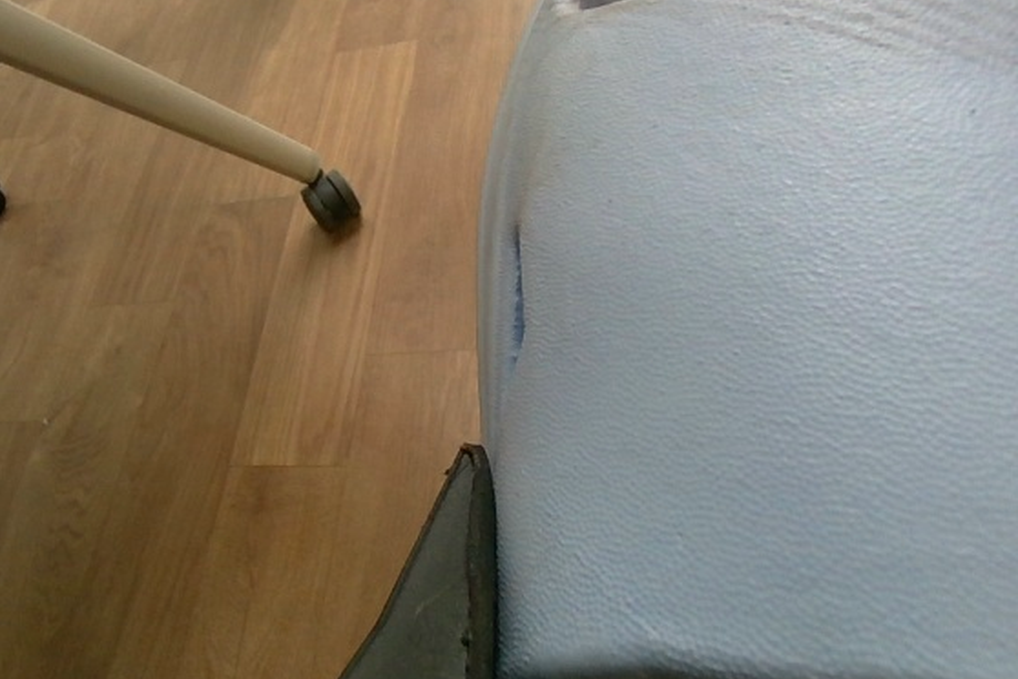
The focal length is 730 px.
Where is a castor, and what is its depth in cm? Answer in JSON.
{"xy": [329, 199], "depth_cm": 69.3}
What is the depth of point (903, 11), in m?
0.073
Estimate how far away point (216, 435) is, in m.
0.639
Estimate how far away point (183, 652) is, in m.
0.549
